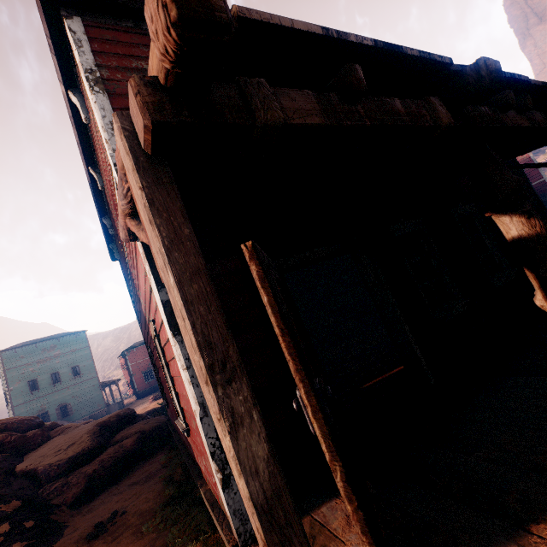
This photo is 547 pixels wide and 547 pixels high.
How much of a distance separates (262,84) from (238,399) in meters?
1.27

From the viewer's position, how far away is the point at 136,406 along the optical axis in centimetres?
3092

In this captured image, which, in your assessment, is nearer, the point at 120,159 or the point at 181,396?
the point at 120,159

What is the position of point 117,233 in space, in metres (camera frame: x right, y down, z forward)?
(-3.57, -0.91, 6.26)

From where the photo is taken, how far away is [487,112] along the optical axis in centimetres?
224

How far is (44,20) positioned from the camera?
3344 mm

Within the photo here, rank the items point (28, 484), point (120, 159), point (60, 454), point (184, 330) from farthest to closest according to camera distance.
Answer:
point (60, 454), point (28, 484), point (120, 159), point (184, 330)

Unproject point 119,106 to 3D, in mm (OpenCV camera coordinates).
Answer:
(-1822, -1974, 3230)

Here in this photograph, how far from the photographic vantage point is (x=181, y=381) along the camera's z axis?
3.11 m

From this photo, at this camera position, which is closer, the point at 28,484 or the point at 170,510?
the point at 170,510

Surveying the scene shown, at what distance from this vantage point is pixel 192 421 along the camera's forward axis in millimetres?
3184

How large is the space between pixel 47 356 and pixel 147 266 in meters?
40.1

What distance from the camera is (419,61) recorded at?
156 cm

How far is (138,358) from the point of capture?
3978 centimetres

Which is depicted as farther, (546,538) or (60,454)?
(60,454)

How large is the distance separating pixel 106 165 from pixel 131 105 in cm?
361

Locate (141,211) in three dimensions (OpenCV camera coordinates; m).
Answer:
(-0.55, -0.26, 1.14)

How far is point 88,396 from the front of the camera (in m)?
33.4

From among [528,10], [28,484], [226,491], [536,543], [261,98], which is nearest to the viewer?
[261,98]

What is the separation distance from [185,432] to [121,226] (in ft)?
9.51

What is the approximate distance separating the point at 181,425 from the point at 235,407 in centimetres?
382

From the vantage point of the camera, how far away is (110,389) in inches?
1479

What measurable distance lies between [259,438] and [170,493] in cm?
721
